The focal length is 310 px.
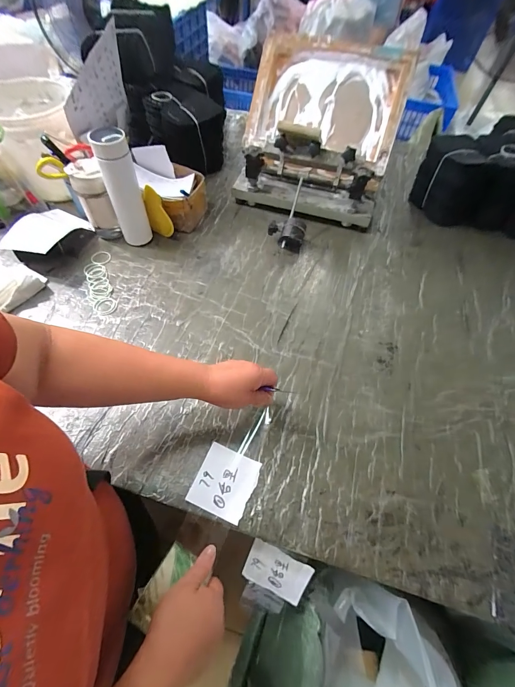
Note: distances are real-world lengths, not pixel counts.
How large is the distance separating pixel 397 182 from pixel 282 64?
43.9 centimetres

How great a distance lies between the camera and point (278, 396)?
53.2cm

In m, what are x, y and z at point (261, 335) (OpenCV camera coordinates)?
(0.009, -0.015, 0.616)

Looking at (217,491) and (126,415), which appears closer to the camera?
(217,491)

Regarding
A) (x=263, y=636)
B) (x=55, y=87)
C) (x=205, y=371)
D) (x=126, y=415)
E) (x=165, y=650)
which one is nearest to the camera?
(x=165, y=650)

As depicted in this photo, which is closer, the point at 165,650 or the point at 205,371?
the point at 165,650

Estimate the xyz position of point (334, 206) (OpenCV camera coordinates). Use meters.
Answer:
(0.194, -0.345, 0.770)

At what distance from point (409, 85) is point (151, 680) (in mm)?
1054

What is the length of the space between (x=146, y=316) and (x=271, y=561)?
48.2cm

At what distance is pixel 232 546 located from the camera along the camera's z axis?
995 millimetres

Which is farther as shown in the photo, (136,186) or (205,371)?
(136,186)

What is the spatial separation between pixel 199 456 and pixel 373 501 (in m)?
0.271

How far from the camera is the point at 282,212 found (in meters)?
0.813

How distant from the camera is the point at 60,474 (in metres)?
0.224

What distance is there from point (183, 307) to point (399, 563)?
56.0 centimetres

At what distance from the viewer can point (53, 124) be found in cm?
65.6

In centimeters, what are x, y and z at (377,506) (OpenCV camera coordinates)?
(17.6, 23.9, 44.8)

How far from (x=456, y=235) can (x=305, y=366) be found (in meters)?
0.572

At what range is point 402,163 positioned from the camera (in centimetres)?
96.4

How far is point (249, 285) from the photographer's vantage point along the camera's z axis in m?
0.692

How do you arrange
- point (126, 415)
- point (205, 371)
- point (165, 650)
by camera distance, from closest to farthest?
point (165, 650) < point (205, 371) < point (126, 415)

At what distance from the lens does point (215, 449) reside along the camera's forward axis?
481 millimetres

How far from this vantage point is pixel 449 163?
72.2 centimetres
